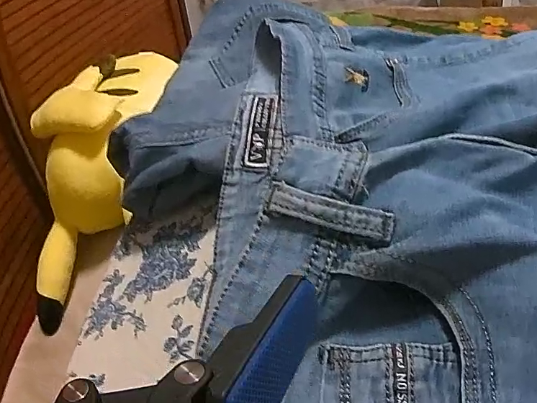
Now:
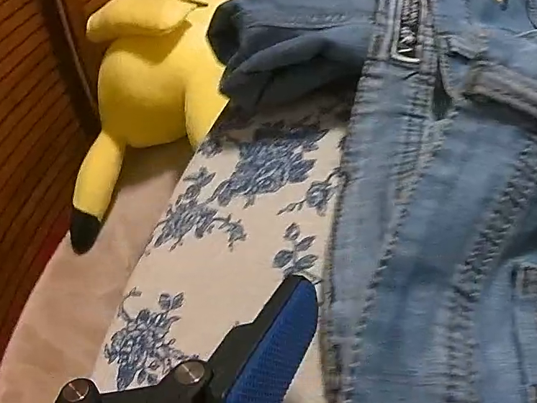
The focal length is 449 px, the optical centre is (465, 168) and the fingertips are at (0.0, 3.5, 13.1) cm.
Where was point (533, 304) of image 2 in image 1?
[337, 378]
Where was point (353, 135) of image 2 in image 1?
[218, 237]
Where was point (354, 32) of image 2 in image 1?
[215, 145]
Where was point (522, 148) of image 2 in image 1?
[311, 252]
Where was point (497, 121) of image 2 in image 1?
[291, 231]
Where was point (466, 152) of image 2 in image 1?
[266, 260]
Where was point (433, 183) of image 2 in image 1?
[239, 289]
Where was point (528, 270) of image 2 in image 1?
[333, 350]
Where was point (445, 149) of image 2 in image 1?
[249, 259]
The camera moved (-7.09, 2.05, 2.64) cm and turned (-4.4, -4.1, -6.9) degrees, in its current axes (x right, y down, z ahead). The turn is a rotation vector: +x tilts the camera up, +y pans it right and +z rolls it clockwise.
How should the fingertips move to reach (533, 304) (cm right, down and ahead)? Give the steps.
In image 1: (337, 378)
Lens distortion: too large to triangulate
Depth by eye: about 14.1 cm
Right of the camera: about 2.2 cm
Down from the camera: about 4.5 cm
Offset = (right, down, depth) - fingertips = (2.2, 4.5, 14.1) - (0.0, 3.5, 13.1) = (2.2, 1.0, 1.0) cm
If I closed now, would that point be between the fingertips? maybe
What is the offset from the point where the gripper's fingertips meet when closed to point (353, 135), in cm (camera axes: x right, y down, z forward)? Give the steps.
In image 1: (218, 237)
Lens distortion: too large to triangulate
Depth by eye: about 20.5 cm
Right of the camera: about -5.3 cm
Down from the camera: about -1.5 cm
Offset = (right, down, depth) - fingertips = (-5.3, -1.5, 20.5) - (0.0, 3.5, 13.1) = (-5.3, -5.0, 7.4) cm
If I closed now, would that point be between the fingertips? no
